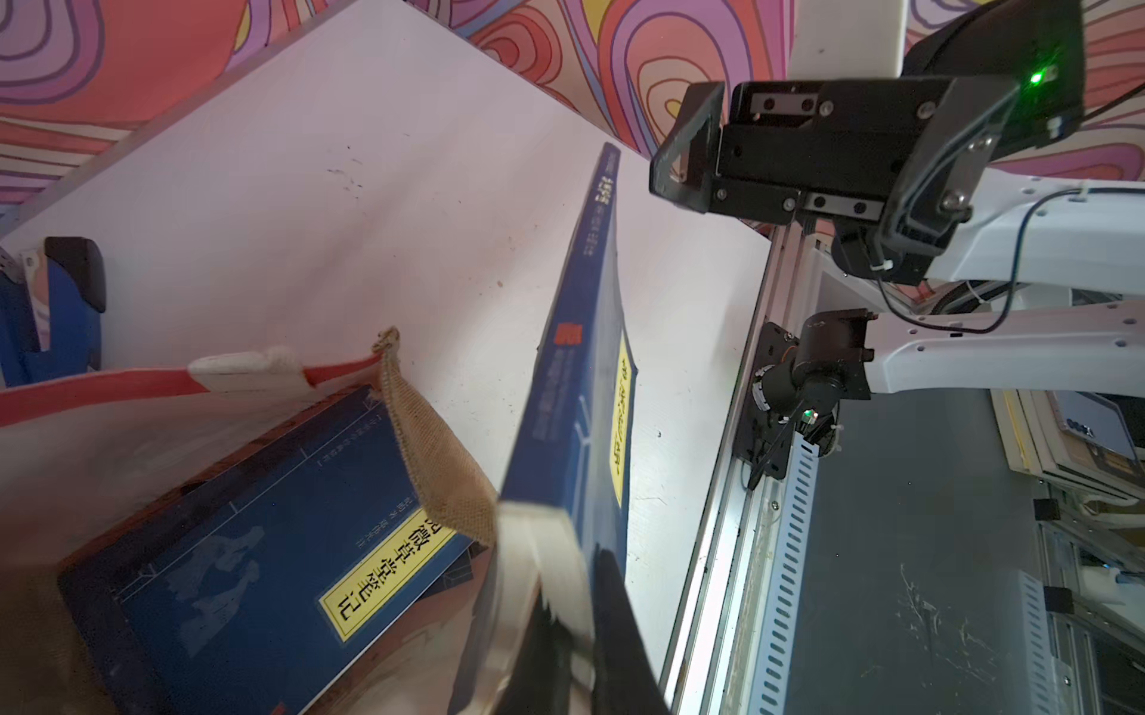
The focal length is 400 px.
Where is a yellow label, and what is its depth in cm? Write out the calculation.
Pixel: (367, 587)
Edges: (368, 554), (399, 588)
Span in pixels = sqrt((399 - 368)**2 + (588 - 554)**2) = 46 px
Real span ~ 2.9 cm
Depth = focal length * real span / span in pixels = 400 * 2.9 / 46 = 25.2 cm
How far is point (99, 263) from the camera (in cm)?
35.8
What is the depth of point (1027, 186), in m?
0.272
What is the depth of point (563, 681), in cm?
6.6
